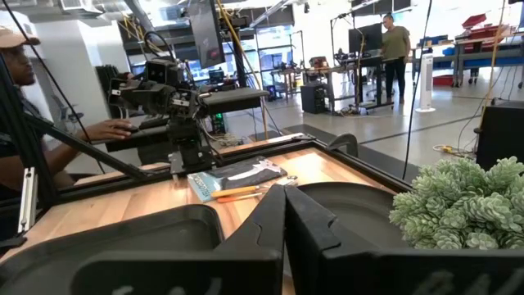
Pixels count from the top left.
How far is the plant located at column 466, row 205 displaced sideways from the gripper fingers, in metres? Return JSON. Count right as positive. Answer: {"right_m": 0.181}
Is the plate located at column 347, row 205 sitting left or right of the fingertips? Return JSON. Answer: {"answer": "right"}
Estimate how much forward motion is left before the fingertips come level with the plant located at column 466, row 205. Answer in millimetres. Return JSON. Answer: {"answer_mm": 114}
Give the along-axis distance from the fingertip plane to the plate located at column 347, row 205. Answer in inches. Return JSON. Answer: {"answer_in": 12.3}
